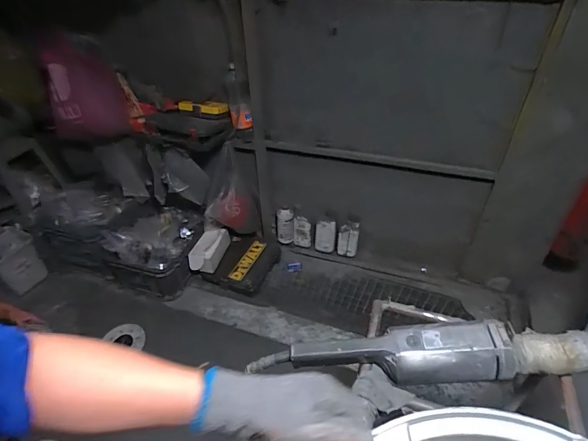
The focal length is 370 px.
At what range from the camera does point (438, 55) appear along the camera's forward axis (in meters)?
1.33

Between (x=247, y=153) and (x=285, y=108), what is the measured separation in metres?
0.29

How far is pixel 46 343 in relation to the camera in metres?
0.36

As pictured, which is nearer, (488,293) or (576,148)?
(576,148)

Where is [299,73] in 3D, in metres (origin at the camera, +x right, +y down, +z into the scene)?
(0.023, -0.588, 1.478)

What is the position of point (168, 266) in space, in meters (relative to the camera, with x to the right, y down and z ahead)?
(-0.518, 0.190, 1.530)

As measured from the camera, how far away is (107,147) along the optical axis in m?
1.60

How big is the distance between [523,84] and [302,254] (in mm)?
1088

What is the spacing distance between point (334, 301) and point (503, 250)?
726mm

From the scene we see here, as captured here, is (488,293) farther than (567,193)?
Yes

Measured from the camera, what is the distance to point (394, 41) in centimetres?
131.0

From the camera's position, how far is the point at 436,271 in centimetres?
162.6

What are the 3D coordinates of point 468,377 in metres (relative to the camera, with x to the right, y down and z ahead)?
(0.274, 0.247, 0.580)

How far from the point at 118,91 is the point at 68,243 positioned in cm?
67.8

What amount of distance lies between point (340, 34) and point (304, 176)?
55.5cm

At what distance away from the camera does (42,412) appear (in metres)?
0.33

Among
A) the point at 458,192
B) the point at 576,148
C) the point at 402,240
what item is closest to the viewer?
the point at 576,148

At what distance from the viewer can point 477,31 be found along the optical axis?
3.970 feet

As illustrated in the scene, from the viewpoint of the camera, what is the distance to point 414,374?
59.9 centimetres

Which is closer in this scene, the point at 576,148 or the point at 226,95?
the point at 576,148

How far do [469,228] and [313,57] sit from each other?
3.036 ft

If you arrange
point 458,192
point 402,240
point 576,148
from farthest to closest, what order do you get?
point 402,240 → point 458,192 → point 576,148

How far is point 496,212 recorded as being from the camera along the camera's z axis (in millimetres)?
1465
